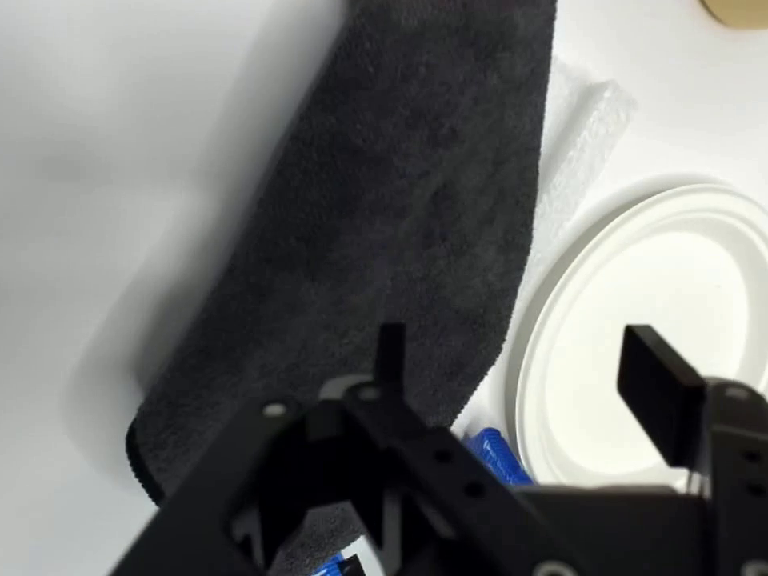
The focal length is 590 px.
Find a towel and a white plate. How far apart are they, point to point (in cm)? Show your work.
Towel: pixel (416, 201), depth ~ 26.3 cm
White plate: pixel (672, 288), depth ~ 36.6 cm
Gap across the image ~ 16.6 cm
Depth gap = 36.6 - 26.3 = 10.3 cm
Total distance = sqrt(gap across the image**2 + depth gap**2) = sqrt(16.6**2 + 10.3**2) = 19.5 cm
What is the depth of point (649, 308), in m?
0.363
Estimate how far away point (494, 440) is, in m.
0.330
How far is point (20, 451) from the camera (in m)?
0.245
